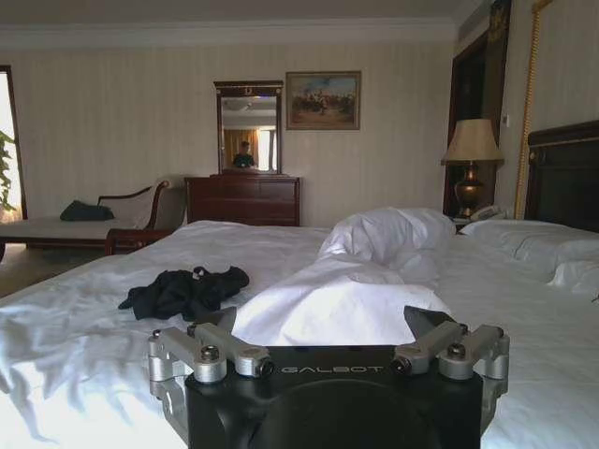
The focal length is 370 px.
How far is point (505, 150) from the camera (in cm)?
264.8
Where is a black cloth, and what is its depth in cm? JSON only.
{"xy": [188, 294], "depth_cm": 86.6}
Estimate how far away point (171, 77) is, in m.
3.99
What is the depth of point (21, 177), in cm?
425.4
